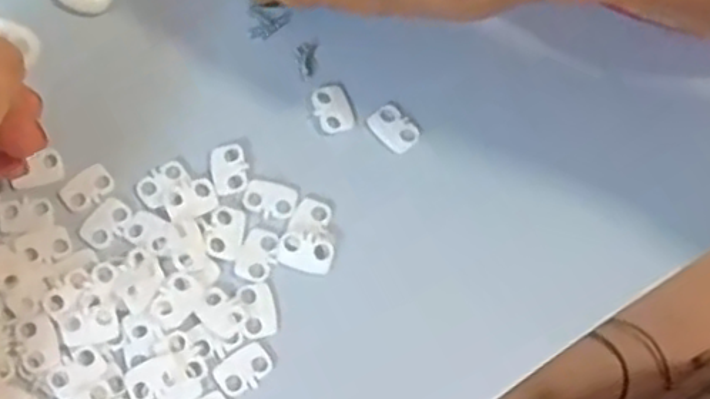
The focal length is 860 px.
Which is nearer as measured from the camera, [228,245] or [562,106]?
[228,245]

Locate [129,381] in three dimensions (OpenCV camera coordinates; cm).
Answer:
(-7.1, 5.7, 26.3)

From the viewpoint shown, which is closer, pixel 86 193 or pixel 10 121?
pixel 10 121

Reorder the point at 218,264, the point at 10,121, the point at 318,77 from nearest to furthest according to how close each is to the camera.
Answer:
the point at 10,121 → the point at 218,264 → the point at 318,77

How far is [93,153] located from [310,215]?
0.259 ft

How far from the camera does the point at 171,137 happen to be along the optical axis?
0.301 m

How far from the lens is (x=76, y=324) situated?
0.266 m

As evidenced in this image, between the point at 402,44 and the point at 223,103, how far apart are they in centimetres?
6.9

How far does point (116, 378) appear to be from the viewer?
0.264 meters

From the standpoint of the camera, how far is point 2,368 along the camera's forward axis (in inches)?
10.26

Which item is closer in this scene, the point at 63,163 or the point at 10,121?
the point at 10,121

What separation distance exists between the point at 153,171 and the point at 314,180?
5.6 centimetres

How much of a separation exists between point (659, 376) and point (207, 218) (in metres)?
0.876

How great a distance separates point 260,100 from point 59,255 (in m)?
0.089

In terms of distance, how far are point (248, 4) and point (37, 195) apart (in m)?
0.106

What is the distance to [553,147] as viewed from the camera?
312 mm

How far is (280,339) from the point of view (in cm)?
27.8

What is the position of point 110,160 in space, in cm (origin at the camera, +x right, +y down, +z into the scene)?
(-8.5, -1.4, 29.5)

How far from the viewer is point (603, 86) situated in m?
0.321

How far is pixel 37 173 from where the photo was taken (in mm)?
289

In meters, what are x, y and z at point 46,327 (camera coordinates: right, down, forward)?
(-0.099, 0.041, 0.267)

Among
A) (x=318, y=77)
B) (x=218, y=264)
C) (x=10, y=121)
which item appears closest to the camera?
(x=10, y=121)

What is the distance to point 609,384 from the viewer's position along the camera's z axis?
103.0cm
